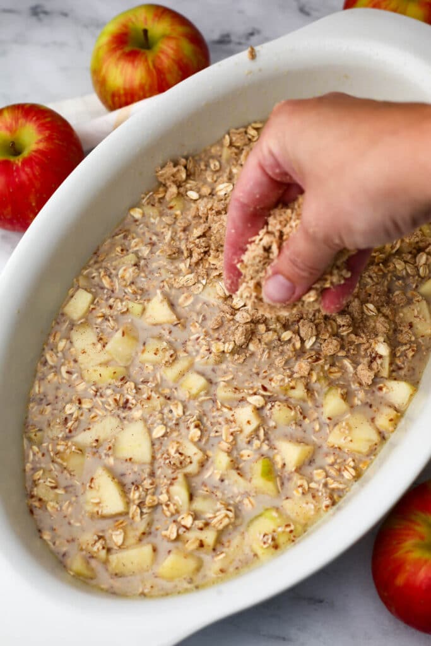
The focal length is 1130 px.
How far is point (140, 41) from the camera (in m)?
0.69
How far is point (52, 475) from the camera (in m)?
0.60
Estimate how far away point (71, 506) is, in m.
0.59
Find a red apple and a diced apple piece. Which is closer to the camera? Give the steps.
Red apple: pixel (144, 55), depth ≈ 68.0 cm
Diced apple piece: pixel (354, 434), depth ≈ 59.0 cm
Depths: 59.0 < 68.0
Answer: diced apple piece
